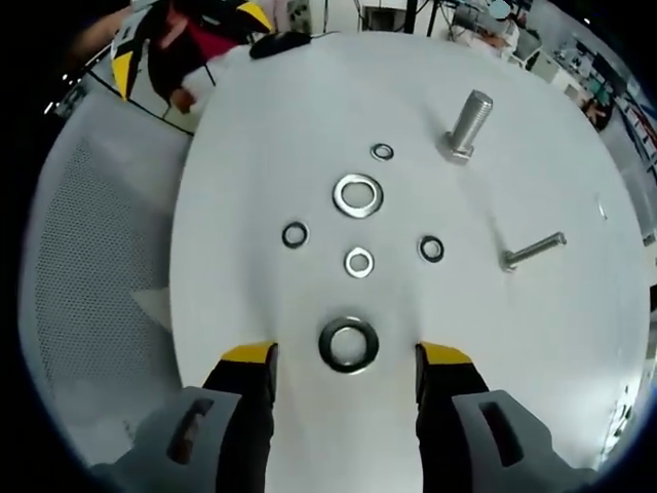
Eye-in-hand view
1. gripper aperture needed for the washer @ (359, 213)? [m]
0.034 metres
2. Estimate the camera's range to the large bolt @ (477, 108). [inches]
3.9 inches
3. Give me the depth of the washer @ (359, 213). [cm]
14.2 centimetres
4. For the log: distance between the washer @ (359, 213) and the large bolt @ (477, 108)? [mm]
115 millimetres
